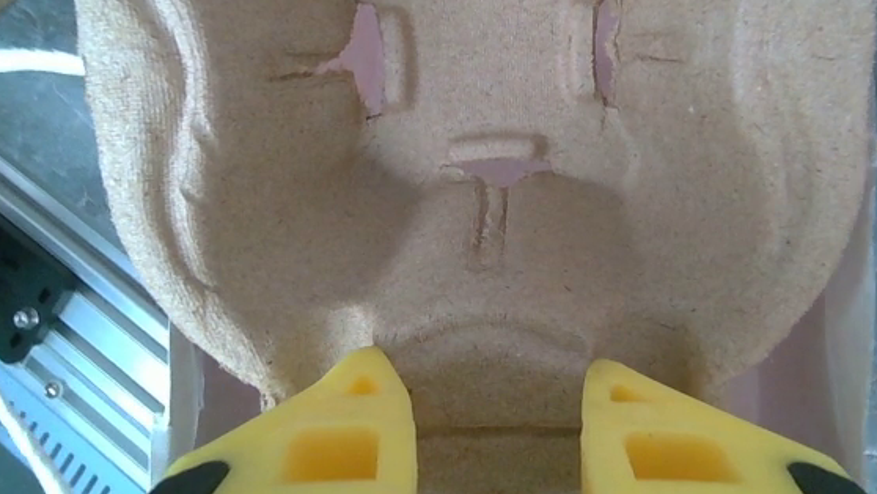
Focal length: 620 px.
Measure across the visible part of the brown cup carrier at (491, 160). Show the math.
Physical size ~ 10.1 cm
Endpoints: (101, 160), (868, 160)
Size in pixels = 868 - 101 = 767 px
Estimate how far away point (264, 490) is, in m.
0.059
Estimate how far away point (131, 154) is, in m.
0.080
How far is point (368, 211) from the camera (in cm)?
10.4
